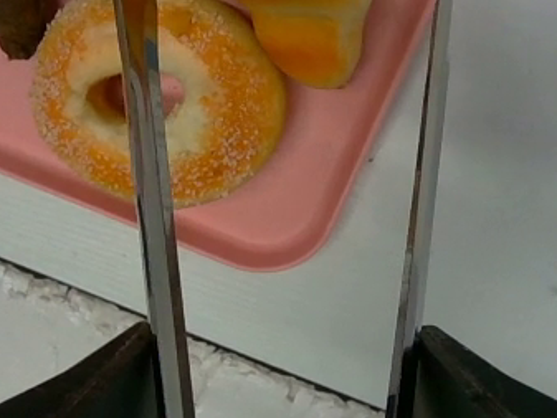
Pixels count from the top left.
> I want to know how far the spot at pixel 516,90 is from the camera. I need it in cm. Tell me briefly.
Maybe 24.8 centimeters.
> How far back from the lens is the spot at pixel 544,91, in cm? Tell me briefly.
Close to 24.7 centimeters.
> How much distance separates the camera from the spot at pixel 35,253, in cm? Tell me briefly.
Maybe 31.5 centimeters.
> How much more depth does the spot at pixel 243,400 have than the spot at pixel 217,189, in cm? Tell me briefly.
I'd say 7.8 centimeters.
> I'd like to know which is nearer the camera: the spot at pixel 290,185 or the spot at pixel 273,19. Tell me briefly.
The spot at pixel 273,19.
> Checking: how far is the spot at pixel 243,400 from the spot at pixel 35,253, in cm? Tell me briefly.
Looks like 12.7 centimeters.
